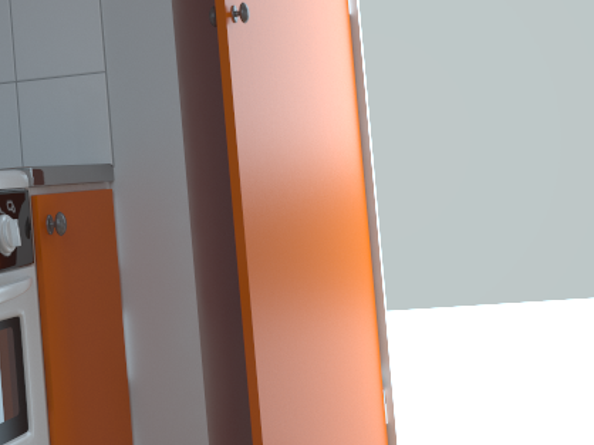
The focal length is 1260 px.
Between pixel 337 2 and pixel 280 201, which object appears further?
pixel 337 2

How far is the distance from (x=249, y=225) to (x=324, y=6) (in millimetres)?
794

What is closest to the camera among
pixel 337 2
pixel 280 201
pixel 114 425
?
pixel 114 425

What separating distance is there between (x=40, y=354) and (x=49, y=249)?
18 centimetres

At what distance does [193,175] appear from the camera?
244 centimetres

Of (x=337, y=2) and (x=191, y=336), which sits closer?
(x=191, y=336)

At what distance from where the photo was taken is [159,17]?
7.82 ft

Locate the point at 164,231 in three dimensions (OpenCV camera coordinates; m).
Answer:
(-0.25, 0.01, 2.40)

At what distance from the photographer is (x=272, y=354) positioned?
2.45 meters

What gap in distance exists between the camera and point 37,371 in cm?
205

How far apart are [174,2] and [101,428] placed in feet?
2.63

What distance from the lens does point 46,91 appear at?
96.0 inches

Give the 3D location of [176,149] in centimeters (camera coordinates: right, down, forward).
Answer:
(-23, -14, 239)

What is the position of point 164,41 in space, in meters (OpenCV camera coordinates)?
(-0.25, -0.34, 2.38)

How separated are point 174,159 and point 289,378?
1.64 feet

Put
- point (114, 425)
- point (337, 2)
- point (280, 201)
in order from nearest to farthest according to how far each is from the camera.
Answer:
point (114, 425)
point (280, 201)
point (337, 2)

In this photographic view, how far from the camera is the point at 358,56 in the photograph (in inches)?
126

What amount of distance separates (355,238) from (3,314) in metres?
1.28

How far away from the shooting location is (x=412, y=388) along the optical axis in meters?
10.8

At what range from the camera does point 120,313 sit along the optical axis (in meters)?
2.41

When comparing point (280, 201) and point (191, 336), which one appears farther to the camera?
point (280, 201)

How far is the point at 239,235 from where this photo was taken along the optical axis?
7.73 ft

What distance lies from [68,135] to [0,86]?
17cm
